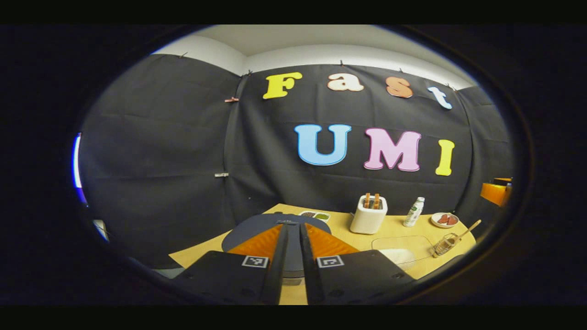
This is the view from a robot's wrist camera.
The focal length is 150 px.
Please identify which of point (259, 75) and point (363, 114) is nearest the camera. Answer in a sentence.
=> Point (363, 114) is nearer.
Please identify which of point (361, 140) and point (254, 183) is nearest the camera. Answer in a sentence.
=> Point (361, 140) is nearer.
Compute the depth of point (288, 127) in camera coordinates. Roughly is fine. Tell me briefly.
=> Maybe 91 cm.
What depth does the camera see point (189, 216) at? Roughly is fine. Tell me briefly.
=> About 78 cm.
